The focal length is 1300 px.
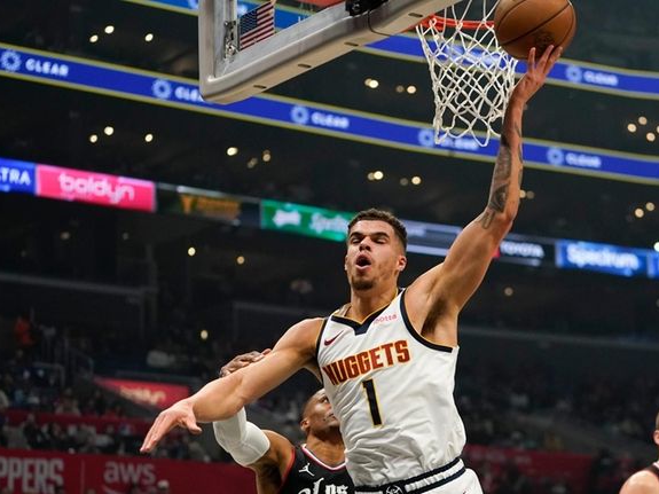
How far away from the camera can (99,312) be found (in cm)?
3338

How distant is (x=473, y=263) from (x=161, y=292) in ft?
100

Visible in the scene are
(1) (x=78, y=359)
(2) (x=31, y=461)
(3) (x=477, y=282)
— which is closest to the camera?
(3) (x=477, y=282)

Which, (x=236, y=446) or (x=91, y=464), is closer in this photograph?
(x=236, y=446)

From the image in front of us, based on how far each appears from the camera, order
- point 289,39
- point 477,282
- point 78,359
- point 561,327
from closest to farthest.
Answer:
point 477,282 → point 289,39 → point 78,359 → point 561,327

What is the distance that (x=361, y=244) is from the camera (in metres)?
5.23

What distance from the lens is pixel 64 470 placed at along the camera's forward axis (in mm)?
19336

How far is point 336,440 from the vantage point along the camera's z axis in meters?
6.68

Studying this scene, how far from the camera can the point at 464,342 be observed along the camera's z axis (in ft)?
131

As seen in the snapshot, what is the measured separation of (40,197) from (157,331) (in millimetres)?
4332

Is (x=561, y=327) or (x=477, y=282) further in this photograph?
(x=561, y=327)

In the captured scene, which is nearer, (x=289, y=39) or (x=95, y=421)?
(x=289, y=39)

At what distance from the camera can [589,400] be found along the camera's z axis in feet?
113

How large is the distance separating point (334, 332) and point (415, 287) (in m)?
0.39

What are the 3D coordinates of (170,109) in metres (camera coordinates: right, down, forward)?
(-4.00, -3.46, 32.74)

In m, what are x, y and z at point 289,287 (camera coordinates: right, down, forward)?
(-1.20, 1.20, 39.08)

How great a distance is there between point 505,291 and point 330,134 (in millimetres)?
11496

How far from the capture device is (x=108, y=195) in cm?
3085

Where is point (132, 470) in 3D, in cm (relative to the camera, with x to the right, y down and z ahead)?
(-301, 341, 1989)

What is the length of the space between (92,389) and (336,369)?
21.8m

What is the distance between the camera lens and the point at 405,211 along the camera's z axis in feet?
132

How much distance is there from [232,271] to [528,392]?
952cm

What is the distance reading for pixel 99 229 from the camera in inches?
1352
